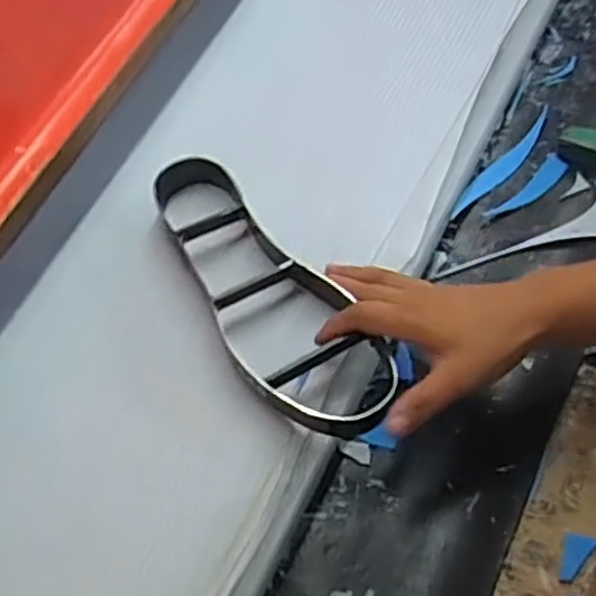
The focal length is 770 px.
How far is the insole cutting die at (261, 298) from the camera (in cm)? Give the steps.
Edges: (152, 184), (384, 418)
Real size ≈ 24.4 cm
Size in the image = sqrt((384 - 152)^2 + (418 - 184)^2) = 330 px
Depth = focal length * real size / size in the image = 770 * 24.4 / 330 = 56.9 cm
